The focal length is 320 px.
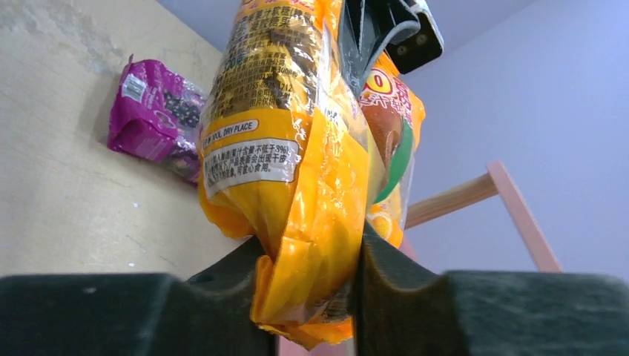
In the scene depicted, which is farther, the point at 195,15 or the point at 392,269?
the point at 195,15

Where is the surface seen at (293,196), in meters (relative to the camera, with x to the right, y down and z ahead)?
(-0.008, 0.004, 0.092)

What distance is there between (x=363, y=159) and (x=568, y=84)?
2.428 ft

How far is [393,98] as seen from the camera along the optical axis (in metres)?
0.164

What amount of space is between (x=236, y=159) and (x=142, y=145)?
0.335 meters

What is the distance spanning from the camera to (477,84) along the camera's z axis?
0.752 metres

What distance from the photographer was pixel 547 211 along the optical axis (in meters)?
0.584

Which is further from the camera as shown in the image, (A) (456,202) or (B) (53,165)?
(A) (456,202)

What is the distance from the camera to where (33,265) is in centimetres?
27.4

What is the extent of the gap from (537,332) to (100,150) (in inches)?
17.25

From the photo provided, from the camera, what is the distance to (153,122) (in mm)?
370

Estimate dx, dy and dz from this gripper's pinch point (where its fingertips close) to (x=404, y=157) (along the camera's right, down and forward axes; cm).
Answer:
(4.3, -2.8, 1.0)

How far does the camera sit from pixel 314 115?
103 millimetres

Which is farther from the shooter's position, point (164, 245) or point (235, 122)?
point (164, 245)

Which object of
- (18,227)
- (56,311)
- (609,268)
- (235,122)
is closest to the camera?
(56,311)

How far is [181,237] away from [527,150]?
65.1 cm

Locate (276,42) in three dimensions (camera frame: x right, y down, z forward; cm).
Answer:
(-1.6, -5.0, 11.4)

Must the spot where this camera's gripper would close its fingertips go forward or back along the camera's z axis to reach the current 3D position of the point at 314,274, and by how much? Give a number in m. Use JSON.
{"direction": "back", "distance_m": 0.057}

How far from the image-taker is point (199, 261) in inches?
16.29

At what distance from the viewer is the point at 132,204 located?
371 mm

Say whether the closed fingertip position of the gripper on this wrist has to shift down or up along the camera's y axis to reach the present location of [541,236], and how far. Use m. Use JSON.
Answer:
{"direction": "down", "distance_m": 0.030}

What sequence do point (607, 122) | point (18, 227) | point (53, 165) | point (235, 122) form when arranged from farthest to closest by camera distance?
point (607, 122)
point (53, 165)
point (18, 227)
point (235, 122)

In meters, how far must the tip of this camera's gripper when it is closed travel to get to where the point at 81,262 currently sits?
0.282

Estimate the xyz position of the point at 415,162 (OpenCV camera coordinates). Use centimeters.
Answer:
(22.5, -5.1, 76.3)

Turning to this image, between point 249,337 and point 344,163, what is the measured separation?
59 mm

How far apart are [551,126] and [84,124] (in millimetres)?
778

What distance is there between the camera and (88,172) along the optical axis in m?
0.347
